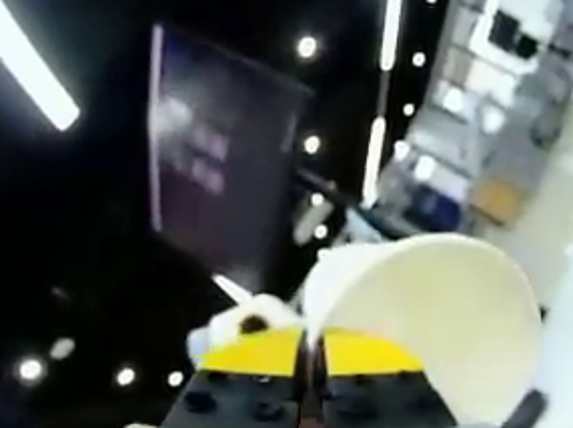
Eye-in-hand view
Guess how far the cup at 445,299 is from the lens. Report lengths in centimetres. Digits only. 12
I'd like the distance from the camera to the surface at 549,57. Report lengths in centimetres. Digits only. 449
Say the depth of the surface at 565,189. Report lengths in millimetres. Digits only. 3666
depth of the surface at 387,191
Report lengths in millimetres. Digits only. 6262
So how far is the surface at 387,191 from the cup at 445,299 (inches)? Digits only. 249
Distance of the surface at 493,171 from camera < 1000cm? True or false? True.
